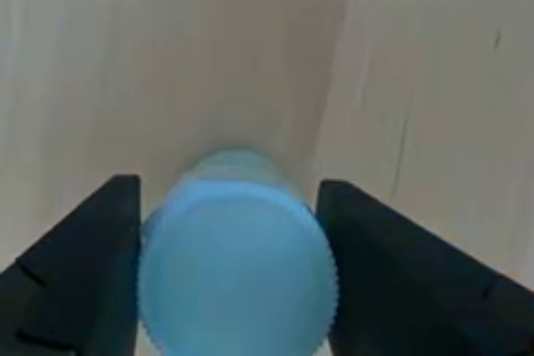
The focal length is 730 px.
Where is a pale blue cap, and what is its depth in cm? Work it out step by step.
Position in the image: (231, 267)
Edges: (152, 343), (312, 213)
Apparent size = sqrt((312 - 152)^2 + (343 - 213)^2) = 206 px
Actual size: about 2.6 cm
Depth = focal length * actual size / apparent size = 730 * 2.6 / 206 = 9.2 cm
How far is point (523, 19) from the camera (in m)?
0.153
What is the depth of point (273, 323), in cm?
9.3
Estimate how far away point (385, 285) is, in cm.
7.7
